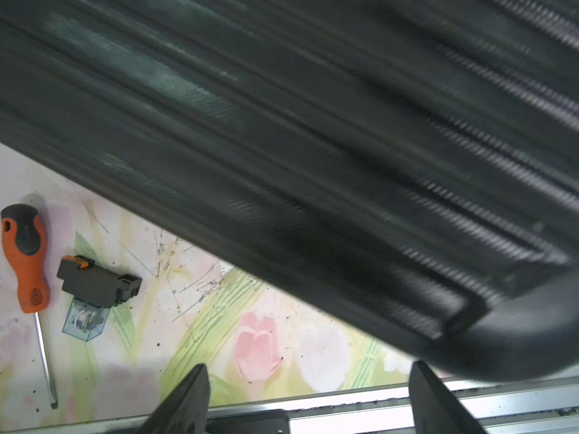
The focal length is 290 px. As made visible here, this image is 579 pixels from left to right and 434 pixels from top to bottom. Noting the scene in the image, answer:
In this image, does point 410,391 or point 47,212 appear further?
point 47,212

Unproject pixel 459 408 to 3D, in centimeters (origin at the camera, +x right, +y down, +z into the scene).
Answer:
(4.3, 4.5, 6.9)

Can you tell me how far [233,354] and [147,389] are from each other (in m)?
0.097

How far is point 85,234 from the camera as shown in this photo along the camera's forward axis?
32.4 centimetres

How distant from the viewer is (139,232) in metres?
0.320

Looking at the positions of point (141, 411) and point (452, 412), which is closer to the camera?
point (452, 412)

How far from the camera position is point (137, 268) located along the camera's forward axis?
31.9cm

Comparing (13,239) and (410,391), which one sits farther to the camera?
(13,239)

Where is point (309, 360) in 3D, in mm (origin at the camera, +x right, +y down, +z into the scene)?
(22, 143, 303)

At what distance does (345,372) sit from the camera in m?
0.300

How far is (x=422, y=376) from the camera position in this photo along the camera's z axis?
0.082 m

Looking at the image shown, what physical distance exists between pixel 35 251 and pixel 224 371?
0.731 ft

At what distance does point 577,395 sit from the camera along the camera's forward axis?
279 millimetres

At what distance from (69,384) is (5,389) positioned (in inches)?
2.67

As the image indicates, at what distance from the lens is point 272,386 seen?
0.306 metres

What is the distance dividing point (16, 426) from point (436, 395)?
17.46 inches

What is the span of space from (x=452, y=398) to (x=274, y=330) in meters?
0.251

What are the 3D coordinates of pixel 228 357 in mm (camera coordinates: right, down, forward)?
(-63, 140, 310)

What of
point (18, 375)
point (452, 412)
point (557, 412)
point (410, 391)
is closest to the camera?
point (452, 412)

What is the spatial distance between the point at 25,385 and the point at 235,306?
0.774 feet

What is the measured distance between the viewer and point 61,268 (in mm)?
303

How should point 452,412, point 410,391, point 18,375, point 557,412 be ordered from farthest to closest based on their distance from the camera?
point 18,375, point 557,412, point 410,391, point 452,412

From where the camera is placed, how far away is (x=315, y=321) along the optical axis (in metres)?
0.304
